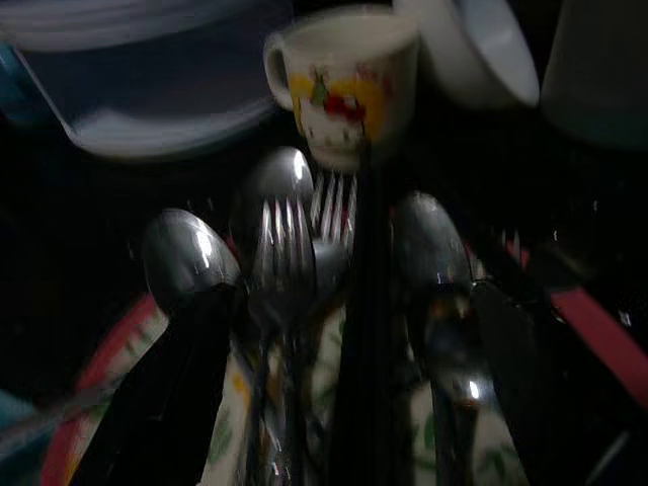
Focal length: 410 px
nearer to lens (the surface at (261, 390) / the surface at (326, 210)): surface at (261, 390)
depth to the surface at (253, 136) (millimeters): 342
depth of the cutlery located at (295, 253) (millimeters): 194
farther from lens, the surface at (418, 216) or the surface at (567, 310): surface at (418, 216)
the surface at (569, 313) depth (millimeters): 159
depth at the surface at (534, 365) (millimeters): 77
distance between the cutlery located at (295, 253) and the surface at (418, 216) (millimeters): 62
